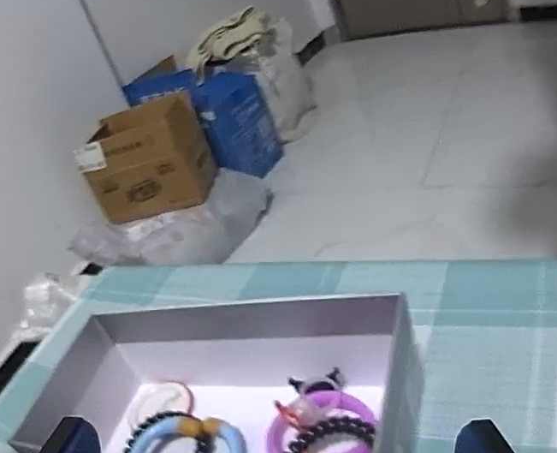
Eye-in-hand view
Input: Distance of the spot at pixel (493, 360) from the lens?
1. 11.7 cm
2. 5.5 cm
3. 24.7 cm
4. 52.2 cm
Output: 3
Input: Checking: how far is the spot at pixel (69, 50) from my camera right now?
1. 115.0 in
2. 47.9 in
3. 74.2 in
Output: 2
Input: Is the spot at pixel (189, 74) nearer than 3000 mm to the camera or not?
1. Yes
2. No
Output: 1
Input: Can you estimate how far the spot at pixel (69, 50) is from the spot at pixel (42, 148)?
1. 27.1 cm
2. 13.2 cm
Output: 1
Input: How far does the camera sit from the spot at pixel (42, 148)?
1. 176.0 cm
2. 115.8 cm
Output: 2
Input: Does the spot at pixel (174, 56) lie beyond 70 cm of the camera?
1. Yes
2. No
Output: 1
